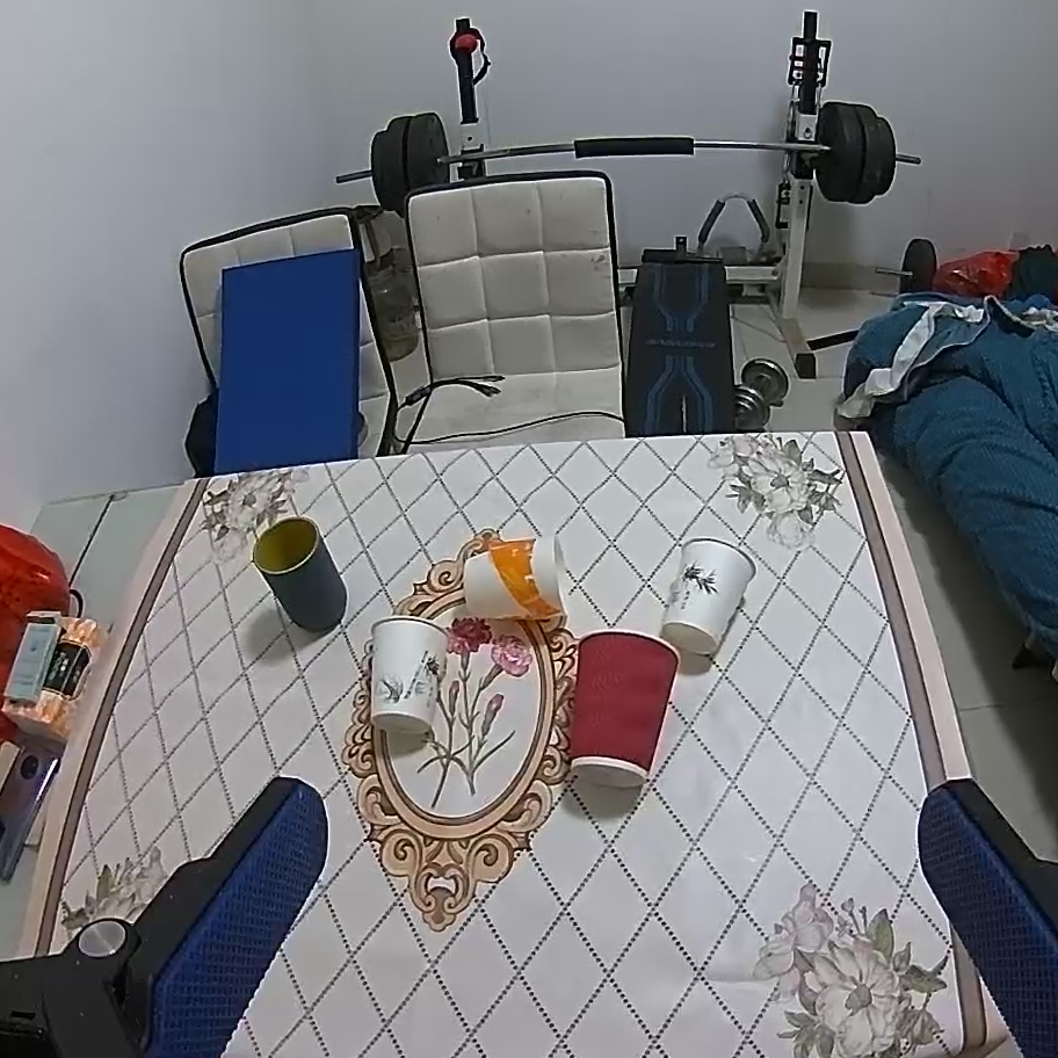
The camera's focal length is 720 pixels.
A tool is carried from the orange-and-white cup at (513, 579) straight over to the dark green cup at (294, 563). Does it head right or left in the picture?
left

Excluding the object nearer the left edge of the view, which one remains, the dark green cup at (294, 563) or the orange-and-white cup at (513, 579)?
the orange-and-white cup

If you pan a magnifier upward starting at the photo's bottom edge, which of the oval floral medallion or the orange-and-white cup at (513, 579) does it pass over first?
the oval floral medallion

